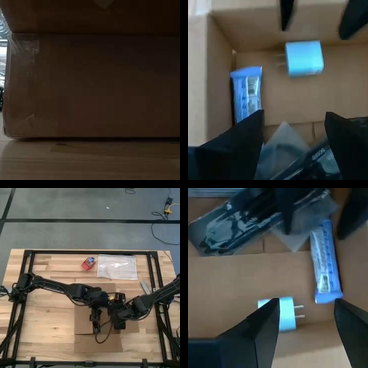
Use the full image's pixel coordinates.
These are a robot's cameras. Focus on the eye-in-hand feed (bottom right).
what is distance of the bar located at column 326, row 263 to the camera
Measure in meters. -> I'd estimate 0.225 meters.
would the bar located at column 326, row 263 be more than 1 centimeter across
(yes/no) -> Yes
